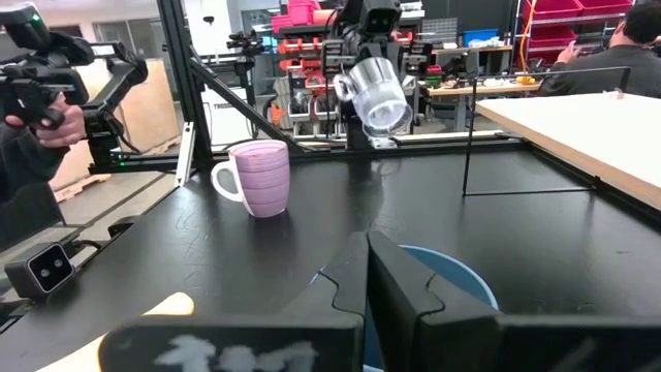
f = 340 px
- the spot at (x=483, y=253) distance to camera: 39 centimetres.
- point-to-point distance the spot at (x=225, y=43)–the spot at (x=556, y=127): 339 centimetres.
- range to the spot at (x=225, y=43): 318 centimetres.
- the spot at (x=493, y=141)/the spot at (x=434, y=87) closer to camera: The spot at (x=493, y=141).
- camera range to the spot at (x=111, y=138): 76 centimetres.
